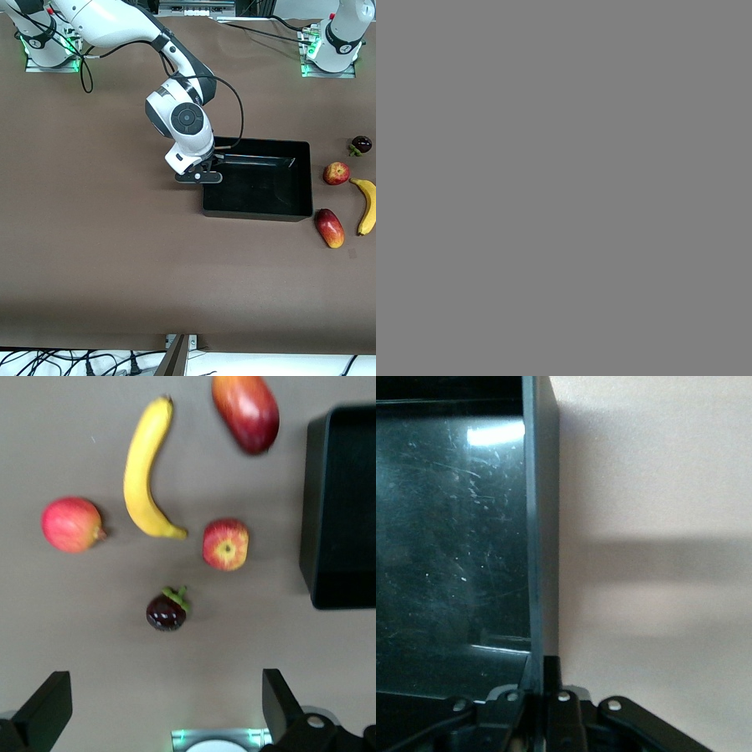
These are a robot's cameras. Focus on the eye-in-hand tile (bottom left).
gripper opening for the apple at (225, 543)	2.3 in.
